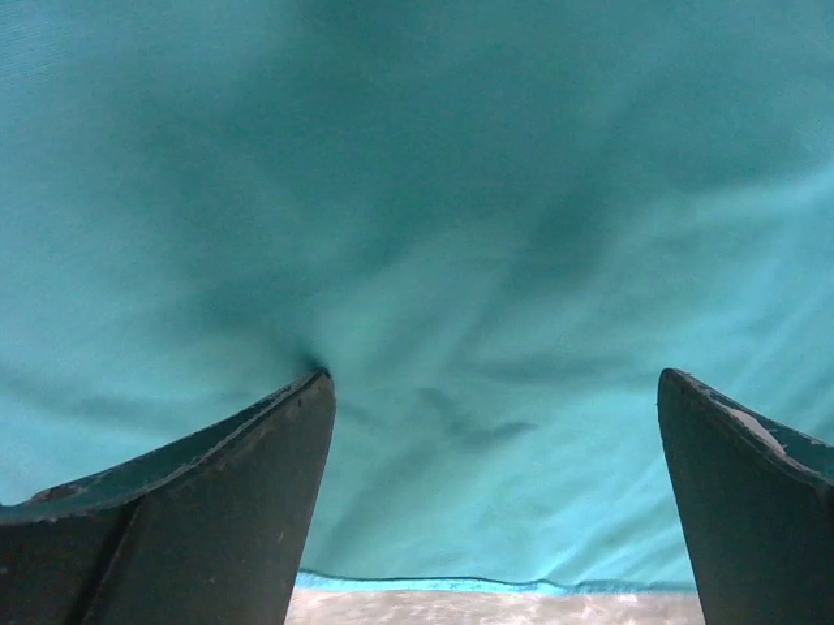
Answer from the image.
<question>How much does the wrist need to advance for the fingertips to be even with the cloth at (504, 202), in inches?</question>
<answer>1.1 inches</answer>
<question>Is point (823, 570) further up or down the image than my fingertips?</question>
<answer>down</answer>
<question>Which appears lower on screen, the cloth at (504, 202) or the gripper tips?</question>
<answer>the gripper tips</answer>
